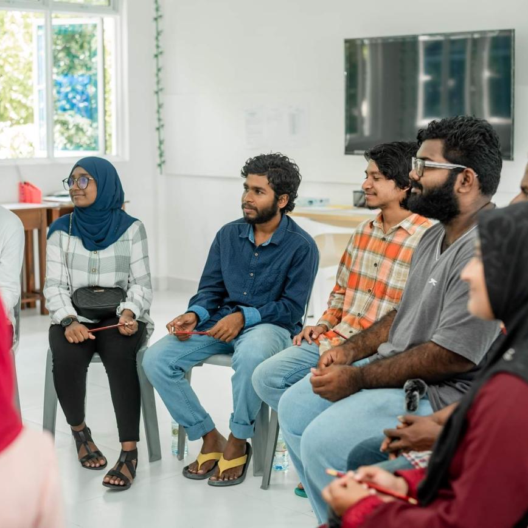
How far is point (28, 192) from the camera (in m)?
6.840
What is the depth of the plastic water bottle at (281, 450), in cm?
355.9
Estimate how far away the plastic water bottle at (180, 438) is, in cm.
370.8
